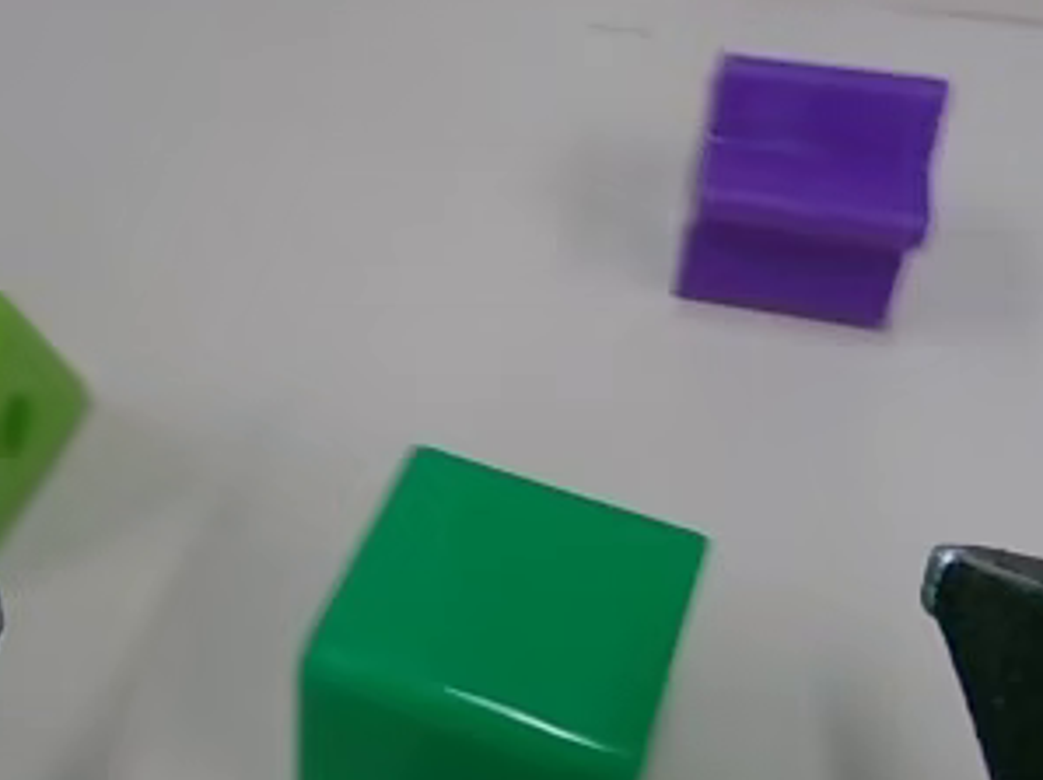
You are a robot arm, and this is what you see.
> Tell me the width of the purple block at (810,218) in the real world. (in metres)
0.03 metres wide.
